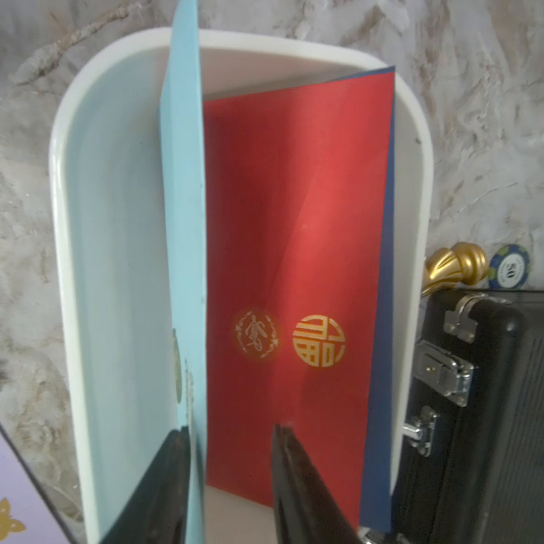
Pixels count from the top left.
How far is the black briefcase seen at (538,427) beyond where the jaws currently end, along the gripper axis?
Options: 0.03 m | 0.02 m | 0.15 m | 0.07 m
0.07 m
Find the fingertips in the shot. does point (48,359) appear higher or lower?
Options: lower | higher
higher
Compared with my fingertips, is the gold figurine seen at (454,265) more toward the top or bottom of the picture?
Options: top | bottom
top
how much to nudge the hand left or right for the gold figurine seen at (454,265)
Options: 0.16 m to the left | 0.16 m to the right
0.16 m to the right
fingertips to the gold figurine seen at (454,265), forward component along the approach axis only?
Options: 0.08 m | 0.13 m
0.13 m
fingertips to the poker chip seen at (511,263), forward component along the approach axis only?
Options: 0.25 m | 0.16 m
0.16 m
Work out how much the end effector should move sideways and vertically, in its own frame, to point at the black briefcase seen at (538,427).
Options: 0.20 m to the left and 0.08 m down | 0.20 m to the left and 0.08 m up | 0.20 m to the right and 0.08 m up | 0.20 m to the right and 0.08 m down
0.20 m to the right and 0.08 m down
